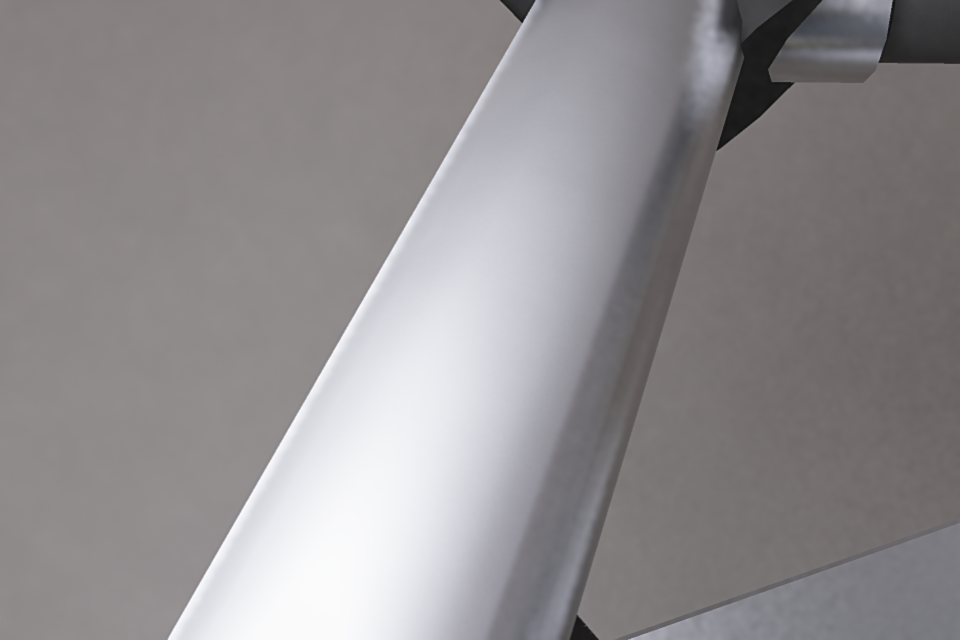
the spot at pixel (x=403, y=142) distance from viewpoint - 4.6 feet
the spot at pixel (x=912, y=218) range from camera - 4.5 feet
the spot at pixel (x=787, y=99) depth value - 4.6 feet
